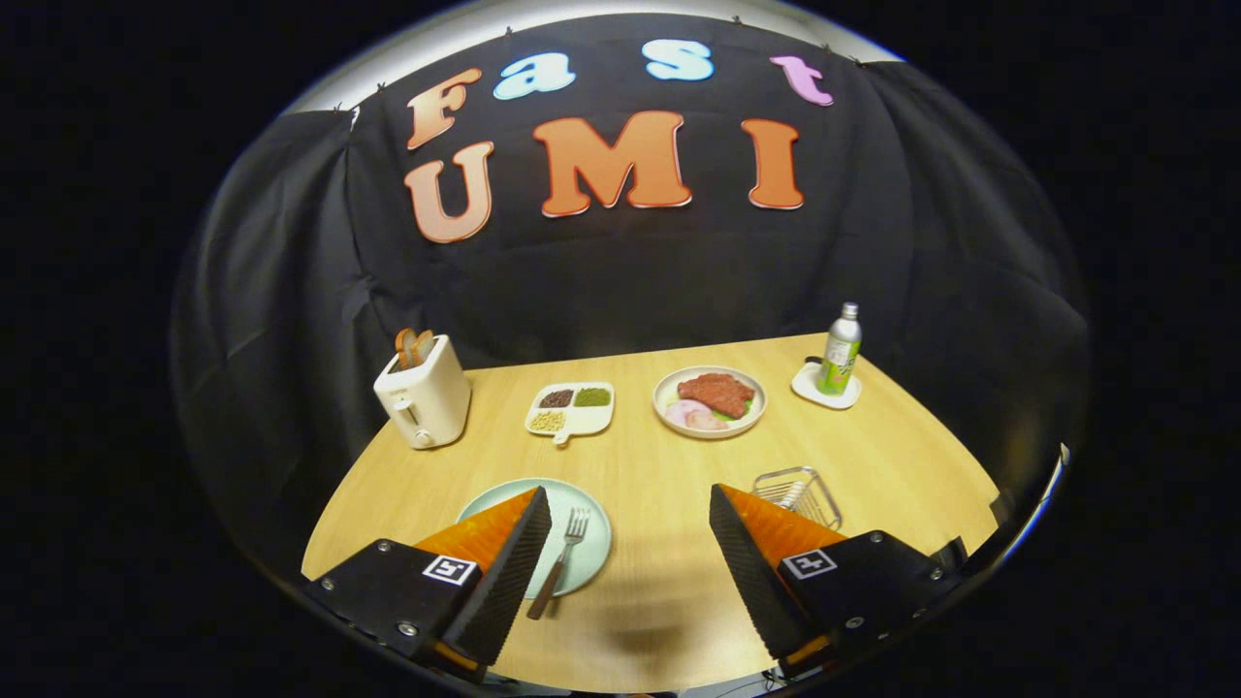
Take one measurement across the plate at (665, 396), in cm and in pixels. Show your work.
True size ≈ 20.2 cm
Edges: (652, 402), (766, 402)
Apparent size = 766 - 652 = 114 px
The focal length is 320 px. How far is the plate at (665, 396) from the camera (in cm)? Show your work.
Distance = focal length * true size / apparent size = 320 * 20.2 / 114 = 56.7 cm
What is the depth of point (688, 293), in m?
0.725
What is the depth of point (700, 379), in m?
0.590
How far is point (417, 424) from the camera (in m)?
0.453
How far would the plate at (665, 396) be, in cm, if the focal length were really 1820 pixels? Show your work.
Distance = focal length * true size / apparent size = 1820 * 20.2 / 114 = 322.5 cm
